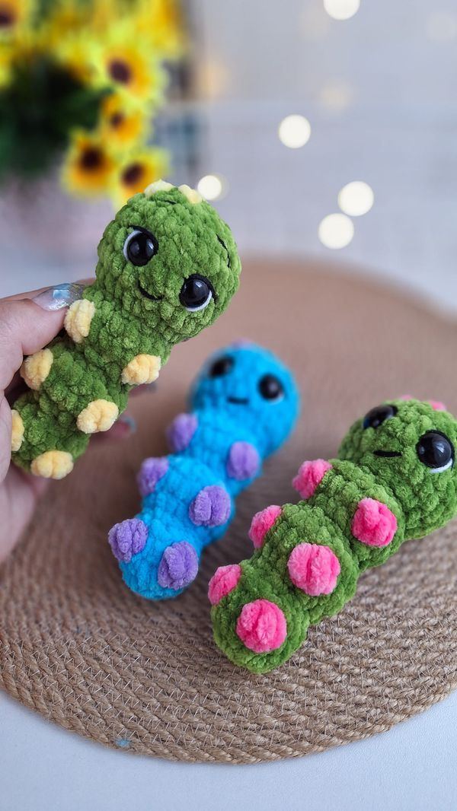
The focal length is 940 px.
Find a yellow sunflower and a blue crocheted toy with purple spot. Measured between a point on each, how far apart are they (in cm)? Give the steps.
Yellow sunflower: pixel (129, 65), depth ≈ 52.4 cm
Blue crocheted toy with purple spot: pixel (206, 469), depth ≈ 37.6 cm
Difference across the image ≈ 22.1 cm
Depth difference = 52.4 - 37.6 = 14.8 cm
Total distance = √(difference across the image² + depth difference²) = √(22.1² + 14.8²) = 26.6 cm
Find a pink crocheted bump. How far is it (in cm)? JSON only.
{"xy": [261, 626], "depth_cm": 31.7}
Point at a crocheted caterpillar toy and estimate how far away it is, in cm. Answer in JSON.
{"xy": [126, 322], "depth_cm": 34.4}
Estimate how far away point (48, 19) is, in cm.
52.2
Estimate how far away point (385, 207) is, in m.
0.693
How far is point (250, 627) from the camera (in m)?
0.318
